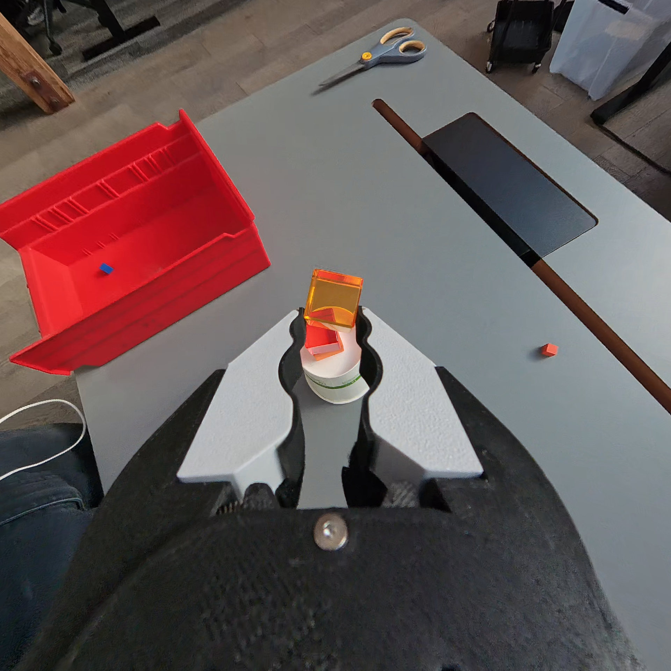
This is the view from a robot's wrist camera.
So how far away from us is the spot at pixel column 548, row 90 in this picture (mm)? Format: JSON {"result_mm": 1420}
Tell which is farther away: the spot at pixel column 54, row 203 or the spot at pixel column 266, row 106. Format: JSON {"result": "spot at pixel column 266, row 106"}
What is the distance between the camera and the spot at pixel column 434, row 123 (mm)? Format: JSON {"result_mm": 443}
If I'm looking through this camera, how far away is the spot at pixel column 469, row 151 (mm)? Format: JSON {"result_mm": 419}
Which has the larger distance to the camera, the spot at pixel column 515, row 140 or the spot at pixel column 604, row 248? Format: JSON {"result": "spot at pixel column 515, row 140"}
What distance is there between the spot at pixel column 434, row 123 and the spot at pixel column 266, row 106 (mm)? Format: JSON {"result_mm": 292}
